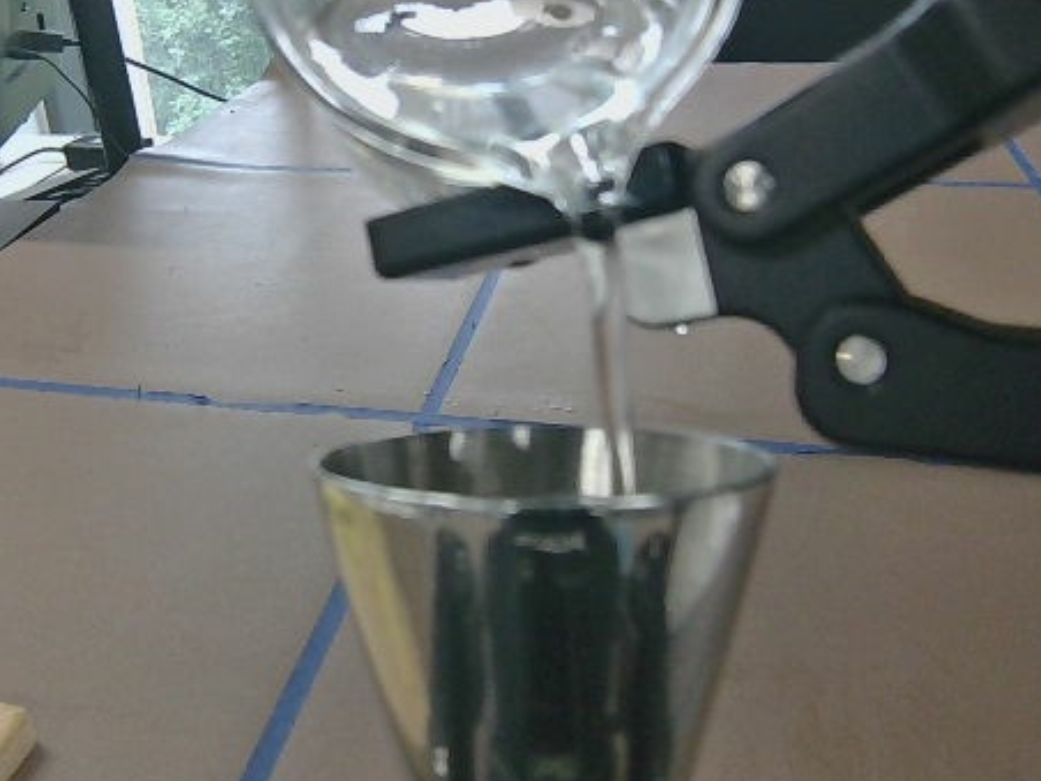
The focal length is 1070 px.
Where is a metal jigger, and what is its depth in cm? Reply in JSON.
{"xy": [549, 630], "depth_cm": 18.0}
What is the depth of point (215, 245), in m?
0.845
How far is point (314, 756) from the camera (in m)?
0.388
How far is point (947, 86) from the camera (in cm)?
13.4
